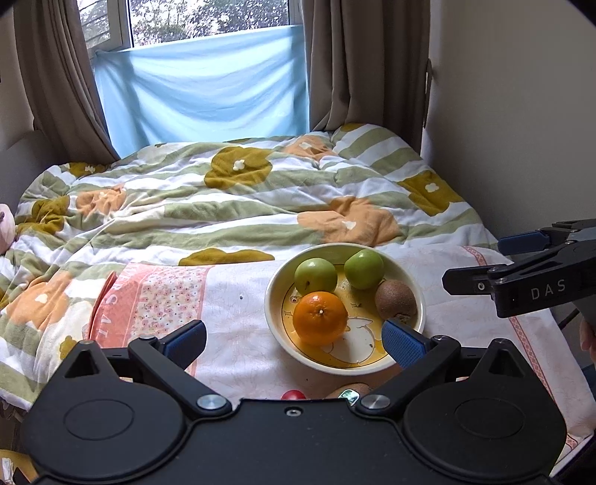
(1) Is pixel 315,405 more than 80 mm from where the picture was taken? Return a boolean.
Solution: false
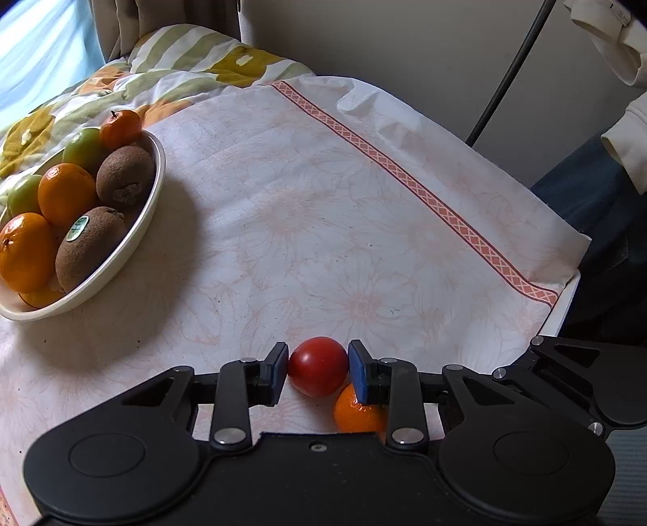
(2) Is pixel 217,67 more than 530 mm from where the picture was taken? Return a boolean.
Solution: true
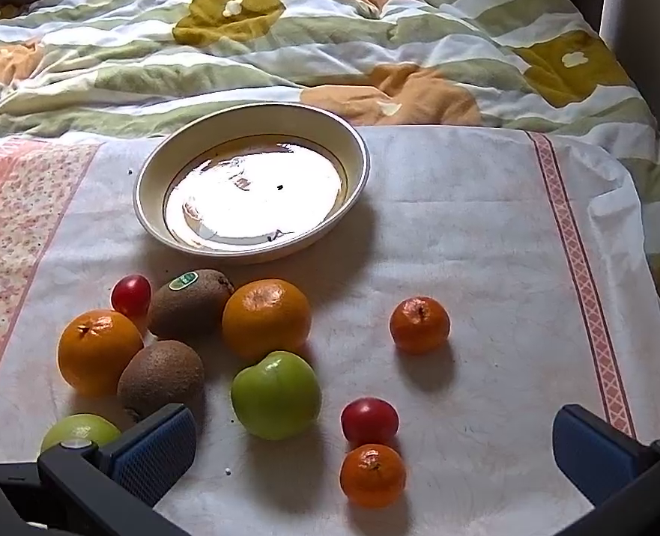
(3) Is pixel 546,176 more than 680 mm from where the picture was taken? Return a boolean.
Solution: false
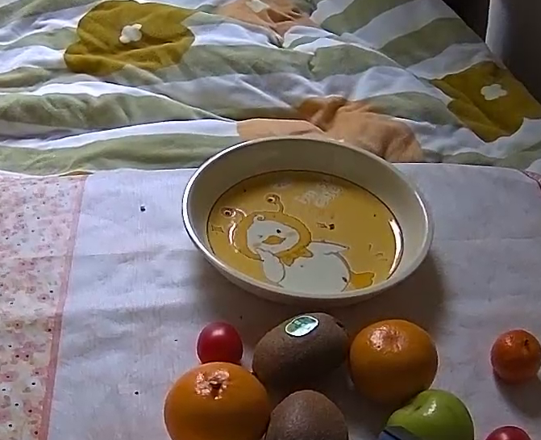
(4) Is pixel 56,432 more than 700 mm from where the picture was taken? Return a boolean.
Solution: false
